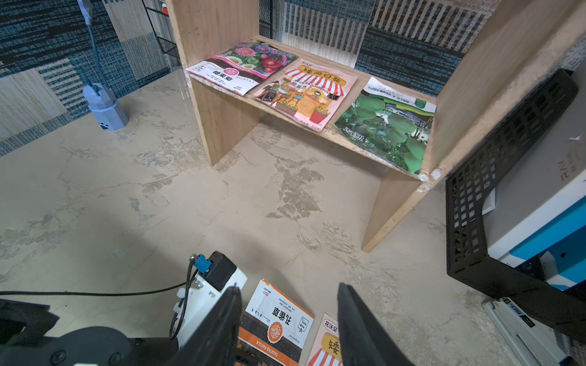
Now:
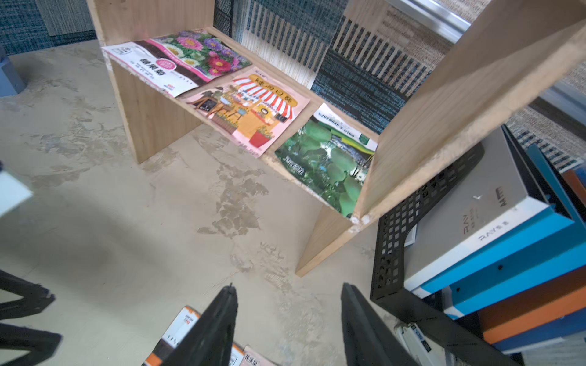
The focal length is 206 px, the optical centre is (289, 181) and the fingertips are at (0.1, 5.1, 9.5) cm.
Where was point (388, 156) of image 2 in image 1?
[452, 109]
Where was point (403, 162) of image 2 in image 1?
[472, 107]
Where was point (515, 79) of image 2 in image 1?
out of view
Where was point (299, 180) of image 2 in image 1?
[361, 147]
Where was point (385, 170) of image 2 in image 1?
[450, 123]
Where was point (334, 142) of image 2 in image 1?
[389, 109]
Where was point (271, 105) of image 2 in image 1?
[322, 87]
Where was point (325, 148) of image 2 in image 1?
[381, 116]
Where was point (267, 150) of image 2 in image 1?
[326, 125]
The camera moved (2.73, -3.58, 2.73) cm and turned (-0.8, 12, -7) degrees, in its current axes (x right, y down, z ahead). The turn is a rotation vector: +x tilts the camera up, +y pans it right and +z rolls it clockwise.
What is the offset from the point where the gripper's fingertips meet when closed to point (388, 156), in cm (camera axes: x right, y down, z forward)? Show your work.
In image 1: (452, 109)
Lens distortion: small, but non-square pixels can throw off triangulation
Estimated depth ≈ 27.6 cm
Right of the camera ≈ 13.3 cm
Down from the camera ≈ -3.2 cm
From the fingertips = (right, down, depth) − fingertips = (13.3, -3.2, 27.6) − (0.1, 5.1, 9.5) = (13.2, -8.3, 18.1) cm
Between the fingers? no
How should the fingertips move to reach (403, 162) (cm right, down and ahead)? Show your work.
In image 1: (472, 107)
Lens distortion: small, but non-square pixels can throw off triangulation
Estimated depth ≈ 22.4 cm
Right of the camera ≈ 12.4 cm
Down from the camera ≈ -1.9 cm
From the fingertips = (right, down, depth) − fingertips = (12.4, -1.9, 22.4) − (0.1, 5.1, 9.5) = (12.3, -7.0, 12.9) cm
Between the fingers? no
